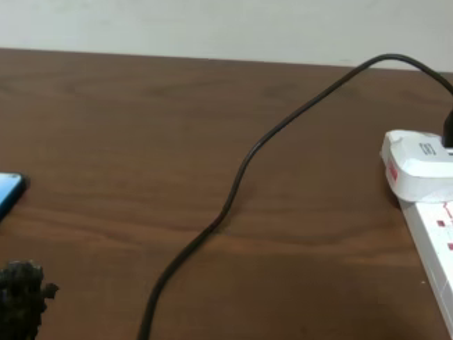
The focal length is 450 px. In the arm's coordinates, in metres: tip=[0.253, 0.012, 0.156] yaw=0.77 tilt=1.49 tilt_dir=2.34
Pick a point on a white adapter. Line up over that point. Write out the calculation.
White adapter: pixel (437, 176)
Going straight down, the gripper lands: below the picture
Gap right in the picture ≈ 0.137 m
Gap up in the picture ≈ 0.199 m
Picture right, in the arm's axes = (cos(yaw), sin(yaw)) = (cos(0.77), sin(0.77)) = (0.718, 0.696)
Picture up, in the arm's axes = (-sin(yaw), cos(yaw)) = (-0.696, 0.718)
Move = gap right * picture right + gap up * picture up = 0.137 * (0.718, 0.696) + 0.199 * (-0.696, 0.718) = (-0.040, 0.238) m
Goal = tip + move = (0.253, 0.012) + (-0.040, 0.238) = (0.213, 0.250) m
Length of the move = sqrt((-0.040)^2 + 0.238^2) = 0.241 m
Lined up before moving (within 0.02 m)? 0.241 >= 0.02, so no
